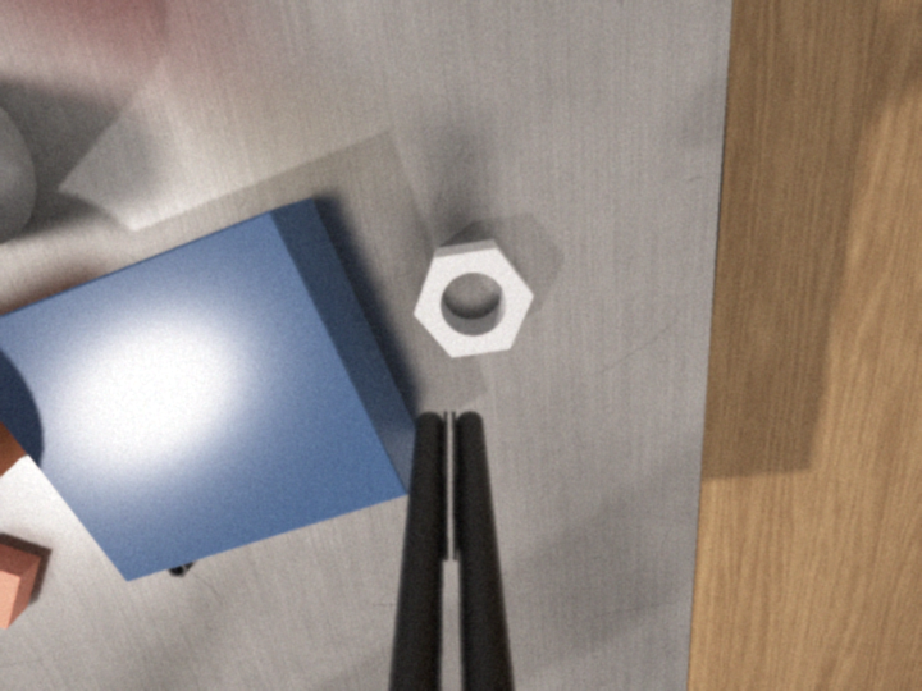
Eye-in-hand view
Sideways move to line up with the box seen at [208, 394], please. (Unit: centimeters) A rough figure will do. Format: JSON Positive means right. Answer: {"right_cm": -8}
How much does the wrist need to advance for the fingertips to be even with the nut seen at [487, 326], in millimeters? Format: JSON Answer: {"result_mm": 104}
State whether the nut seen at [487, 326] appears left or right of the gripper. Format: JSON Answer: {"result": "right"}
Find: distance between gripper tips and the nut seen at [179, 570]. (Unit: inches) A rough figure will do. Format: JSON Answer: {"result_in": 9}
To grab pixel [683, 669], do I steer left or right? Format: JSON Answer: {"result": "right"}
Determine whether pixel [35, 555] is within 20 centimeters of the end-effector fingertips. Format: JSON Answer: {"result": false}
